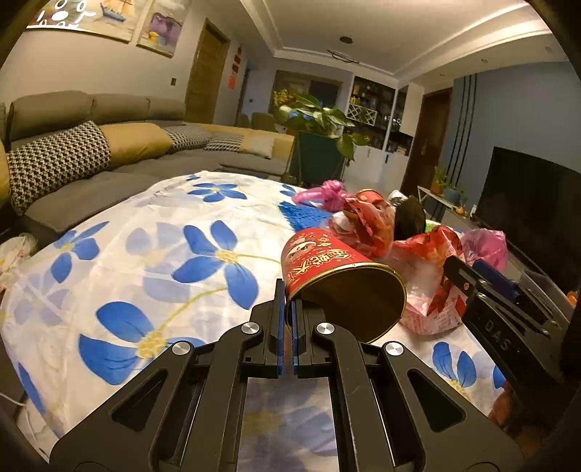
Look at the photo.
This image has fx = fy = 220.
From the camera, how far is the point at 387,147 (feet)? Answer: 14.4 ft
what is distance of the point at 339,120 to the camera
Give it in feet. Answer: 1.7 ft
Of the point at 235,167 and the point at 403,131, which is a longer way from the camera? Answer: The point at 403,131
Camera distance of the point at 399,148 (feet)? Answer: 13.6 ft
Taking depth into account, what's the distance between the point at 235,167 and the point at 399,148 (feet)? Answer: 13.2 ft
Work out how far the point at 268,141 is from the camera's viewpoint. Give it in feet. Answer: 6.8 ft
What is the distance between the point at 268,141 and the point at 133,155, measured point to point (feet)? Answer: 4.3 ft
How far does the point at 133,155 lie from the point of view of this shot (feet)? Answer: 3.6 ft
